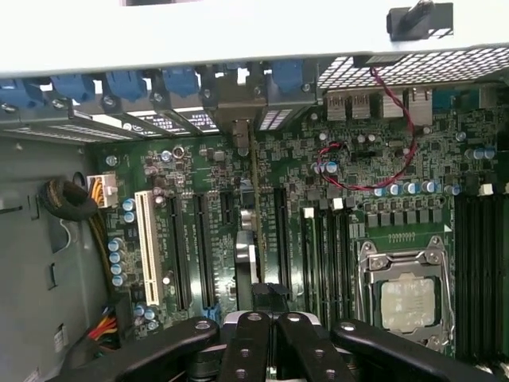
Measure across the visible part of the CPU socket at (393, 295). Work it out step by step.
Physical size ~ 7.5 cm
Edges: (357, 298), (450, 292)
Size in the image = sqrt((450 - 357)**2 + (298 - 292)**2) = 93 px
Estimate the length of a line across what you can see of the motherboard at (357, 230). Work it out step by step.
Physical size ~ 31.0 cm
Edges: (108, 230), (501, 230)
Size in the image = 501 - 108 = 393 px
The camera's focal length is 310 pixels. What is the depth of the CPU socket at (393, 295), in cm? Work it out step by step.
Distance = focal length * physical size / size in the image = 310 * 7.5 / 93 = 25.0 cm
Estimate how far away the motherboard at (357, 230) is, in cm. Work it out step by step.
Distance = focal length * physical size / size in the image = 310 * 31.0 / 393 = 24.5 cm
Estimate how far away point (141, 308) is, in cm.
24.0
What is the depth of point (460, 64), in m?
0.162
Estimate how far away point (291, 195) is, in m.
0.242
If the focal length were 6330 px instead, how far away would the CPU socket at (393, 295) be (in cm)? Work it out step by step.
Distance = focal length * physical size / size in the image = 6330 * 7.5 / 93 = 510.5 cm
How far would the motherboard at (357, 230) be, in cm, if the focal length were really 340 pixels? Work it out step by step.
Distance = focal length * physical size / size in the image = 340 * 31.0 / 393 = 26.8 cm
